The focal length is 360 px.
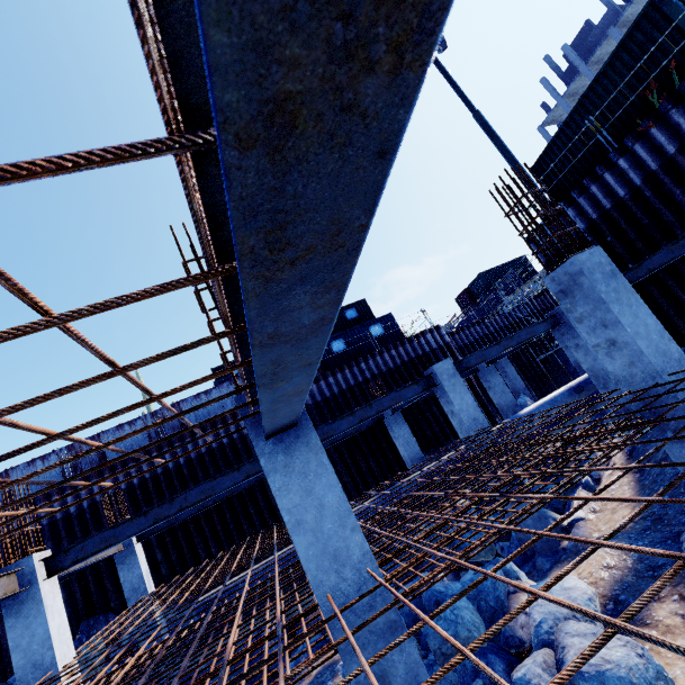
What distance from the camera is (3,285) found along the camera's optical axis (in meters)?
0.85

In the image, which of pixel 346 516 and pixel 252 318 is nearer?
pixel 252 318

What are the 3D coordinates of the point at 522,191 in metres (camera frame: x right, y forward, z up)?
(2.80, 5.61, 2.34)

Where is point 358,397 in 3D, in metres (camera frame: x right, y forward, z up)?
(0.85, 19.10, -2.95)

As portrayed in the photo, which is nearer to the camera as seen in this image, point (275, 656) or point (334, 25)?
point (334, 25)

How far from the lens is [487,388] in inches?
627

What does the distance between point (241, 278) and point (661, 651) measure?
693cm

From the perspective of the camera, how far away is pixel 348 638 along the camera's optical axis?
2207mm

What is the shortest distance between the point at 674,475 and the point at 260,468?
8681mm

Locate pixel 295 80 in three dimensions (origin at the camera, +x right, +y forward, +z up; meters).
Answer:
(-0.06, 0.47, 0.34)

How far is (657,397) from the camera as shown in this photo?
4.06 meters

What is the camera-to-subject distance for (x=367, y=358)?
65.7 feet

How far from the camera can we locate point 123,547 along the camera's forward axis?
36.4ft

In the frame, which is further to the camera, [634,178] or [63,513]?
[63,513]

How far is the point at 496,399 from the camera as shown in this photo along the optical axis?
1565 cm

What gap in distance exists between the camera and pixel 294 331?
4.13 feet

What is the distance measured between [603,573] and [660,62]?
13021mm

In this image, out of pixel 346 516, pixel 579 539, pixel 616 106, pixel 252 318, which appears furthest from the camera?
pixel 616 106

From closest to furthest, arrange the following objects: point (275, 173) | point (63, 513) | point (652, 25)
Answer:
point (275, 173) < point (652, 25) < point (63, 513)

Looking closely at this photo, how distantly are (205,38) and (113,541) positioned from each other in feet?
30.6

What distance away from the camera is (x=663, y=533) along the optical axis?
6237 mm

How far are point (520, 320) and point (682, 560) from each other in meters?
29.4

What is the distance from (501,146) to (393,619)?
54.8ft
